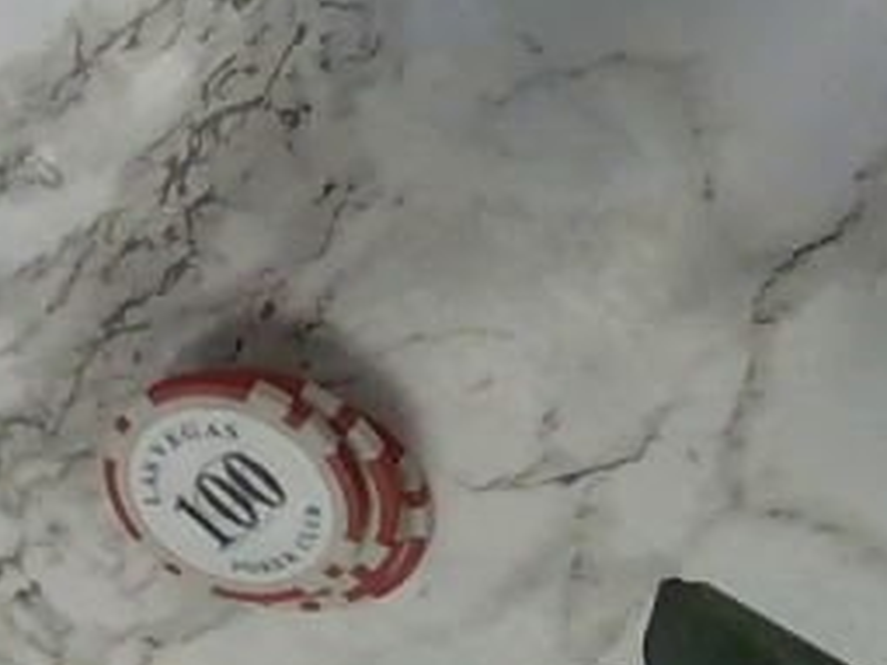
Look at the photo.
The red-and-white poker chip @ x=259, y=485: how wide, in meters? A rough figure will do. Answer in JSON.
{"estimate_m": 0.05}
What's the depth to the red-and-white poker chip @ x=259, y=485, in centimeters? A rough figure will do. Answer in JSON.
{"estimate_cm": 20}
